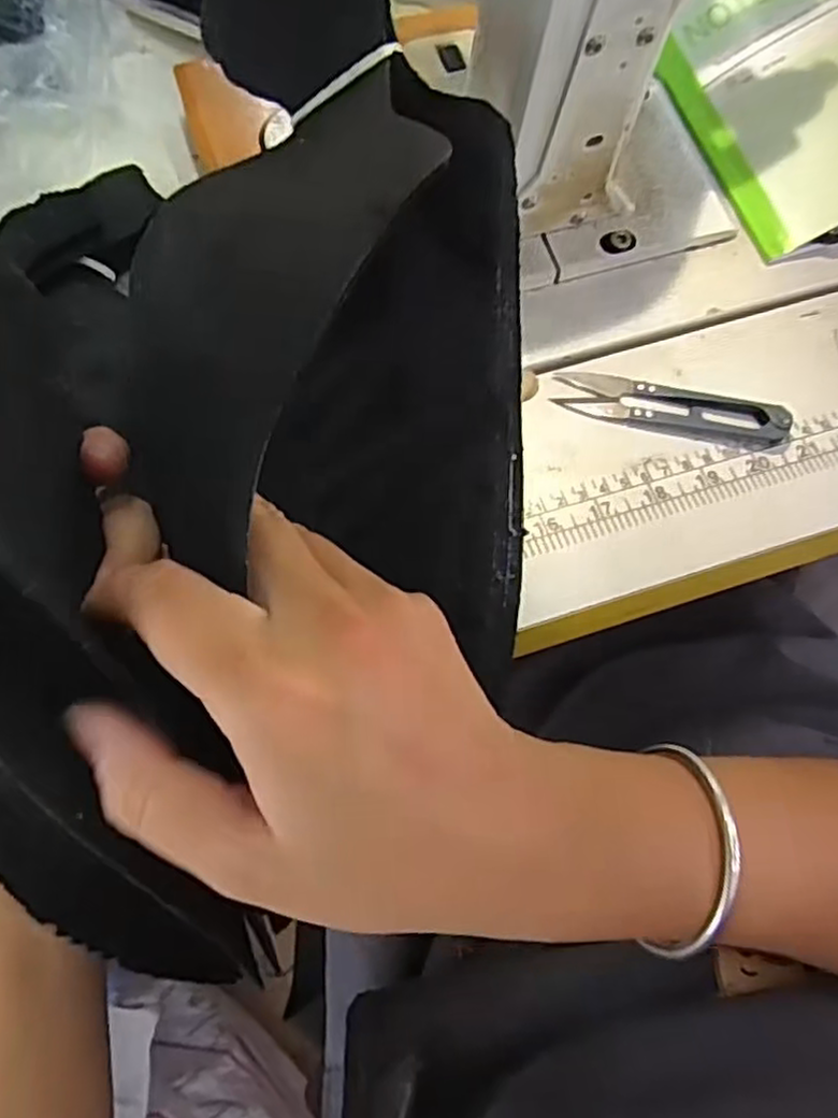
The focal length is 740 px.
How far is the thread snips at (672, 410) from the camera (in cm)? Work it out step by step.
Endpoints: (553, 380), (793, 423)
Physical span ≈ 11.0 cm
Apparent span = sqrt((793 - 553)^2 + (423 - 380)^2) = 244 px
Depth = focal length * physical span / apparent span = 740 * 11.0 / 244 = 33.4 cm
